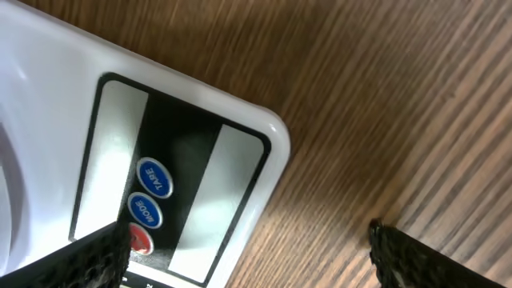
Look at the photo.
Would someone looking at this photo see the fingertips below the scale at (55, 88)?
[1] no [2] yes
2
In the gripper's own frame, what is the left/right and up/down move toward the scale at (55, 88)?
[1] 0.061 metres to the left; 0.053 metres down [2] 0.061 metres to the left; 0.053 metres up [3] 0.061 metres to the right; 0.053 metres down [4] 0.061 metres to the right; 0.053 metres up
2
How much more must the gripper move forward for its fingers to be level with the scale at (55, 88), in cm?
0.8 centimetres.
